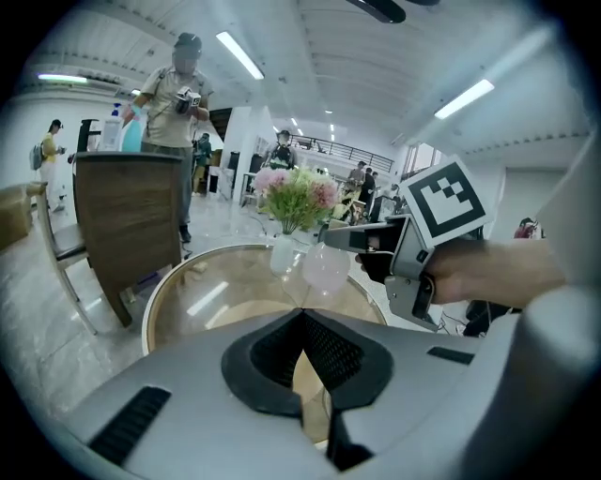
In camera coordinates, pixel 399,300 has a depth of 13 centimeters.
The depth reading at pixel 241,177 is 310 centimeters.
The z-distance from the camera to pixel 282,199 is 35 centimeters.
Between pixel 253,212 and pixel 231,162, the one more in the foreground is pixel 253,212.
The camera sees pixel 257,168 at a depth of 324 centimeters.
